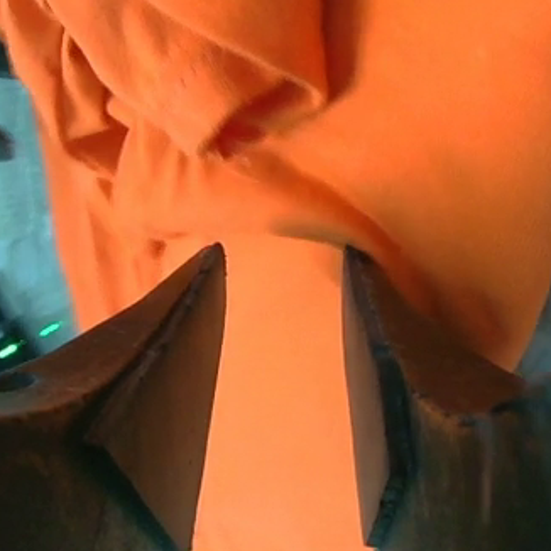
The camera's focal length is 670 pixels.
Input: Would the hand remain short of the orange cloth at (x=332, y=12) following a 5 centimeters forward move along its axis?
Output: No.
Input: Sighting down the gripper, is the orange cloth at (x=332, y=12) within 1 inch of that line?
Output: No.
